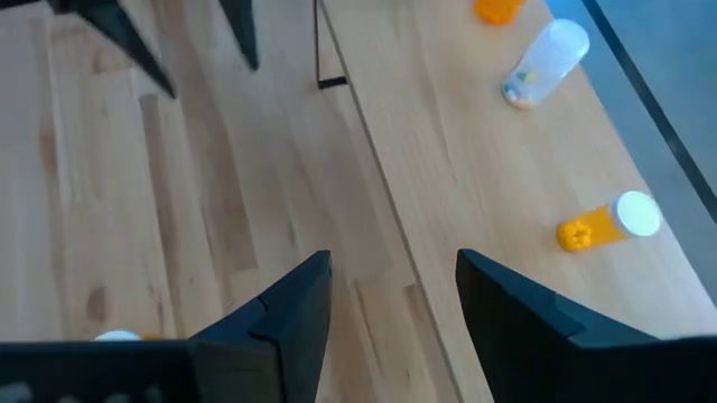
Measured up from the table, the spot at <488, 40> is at 150 mm.
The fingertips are 274 mm off the table.
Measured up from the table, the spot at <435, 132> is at 146 mm.
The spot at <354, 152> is 0 mm above the table.
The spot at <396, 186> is 145 mm above the table.
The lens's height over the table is 382 mm.
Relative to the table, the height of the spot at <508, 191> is 147 mm.
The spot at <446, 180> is 146 mm above the table.
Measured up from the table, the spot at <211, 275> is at 0 mm.
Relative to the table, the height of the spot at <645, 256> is 146 mm.
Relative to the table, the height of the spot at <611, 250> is 146 mm.
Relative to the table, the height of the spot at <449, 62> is 148 mm.
